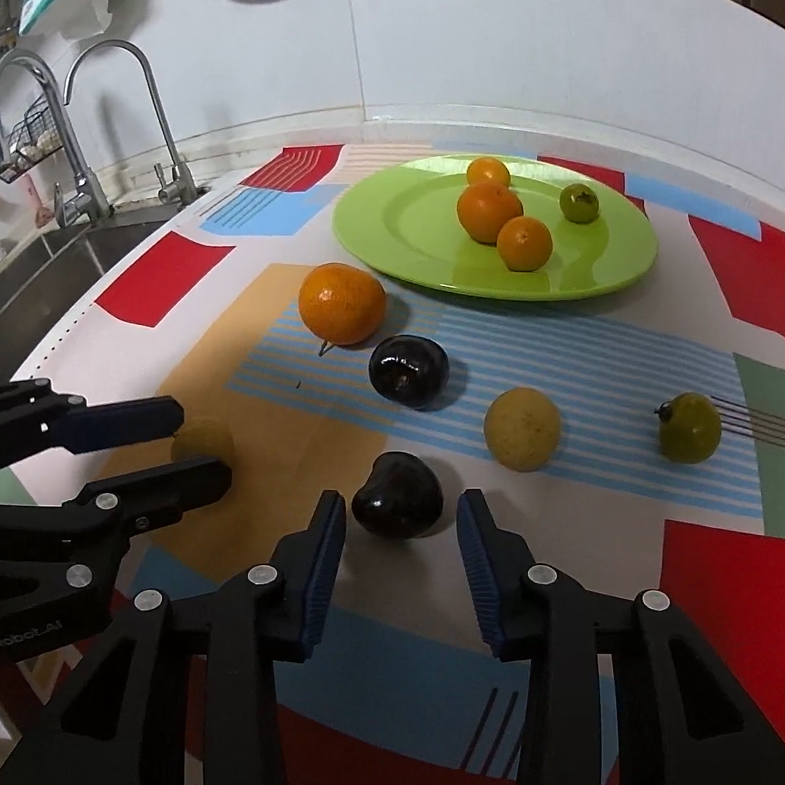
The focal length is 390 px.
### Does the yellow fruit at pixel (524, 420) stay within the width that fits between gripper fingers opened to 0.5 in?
Nope

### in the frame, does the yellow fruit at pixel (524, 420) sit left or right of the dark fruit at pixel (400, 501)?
Right

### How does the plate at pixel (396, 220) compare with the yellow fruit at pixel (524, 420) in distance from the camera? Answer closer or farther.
Farther

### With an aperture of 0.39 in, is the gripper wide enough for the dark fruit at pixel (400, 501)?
Nope

